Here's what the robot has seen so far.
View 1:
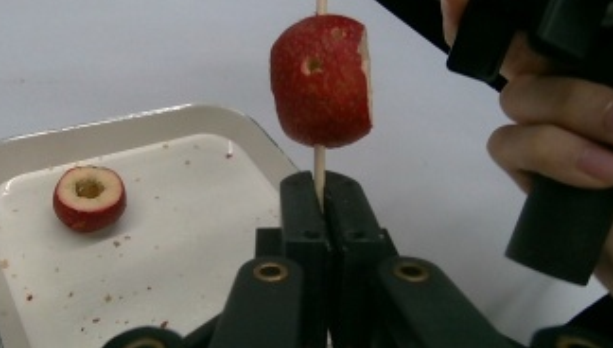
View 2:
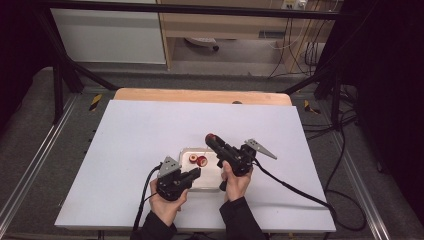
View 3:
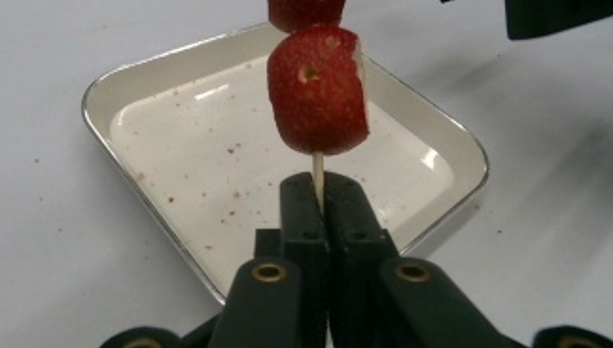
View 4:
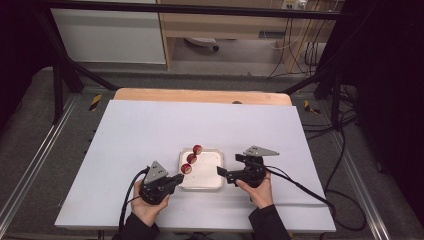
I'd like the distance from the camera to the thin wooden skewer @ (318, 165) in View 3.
Around 10 centimetres
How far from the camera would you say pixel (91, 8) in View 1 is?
Around 30 centimetres
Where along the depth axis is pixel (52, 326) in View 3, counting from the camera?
Around 13 centimetres
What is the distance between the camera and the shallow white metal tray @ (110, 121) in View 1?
Around 20 centimetres
